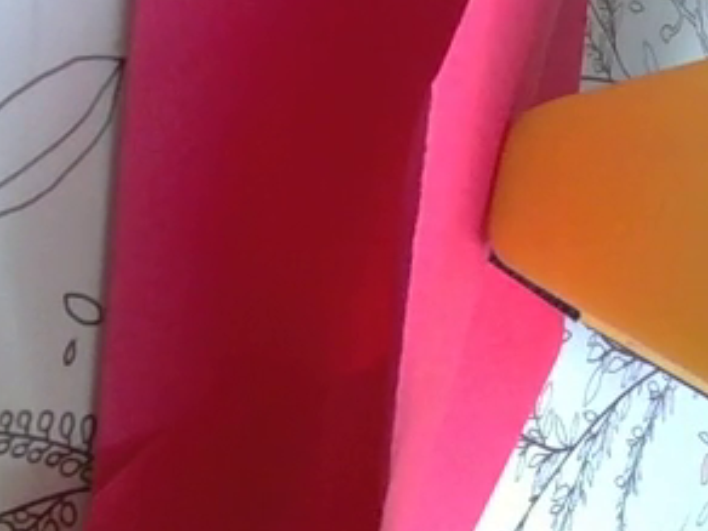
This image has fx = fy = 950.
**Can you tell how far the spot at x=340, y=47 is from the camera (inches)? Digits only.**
3.4

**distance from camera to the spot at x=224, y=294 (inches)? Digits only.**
3.4

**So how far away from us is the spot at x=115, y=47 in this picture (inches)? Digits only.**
3.2

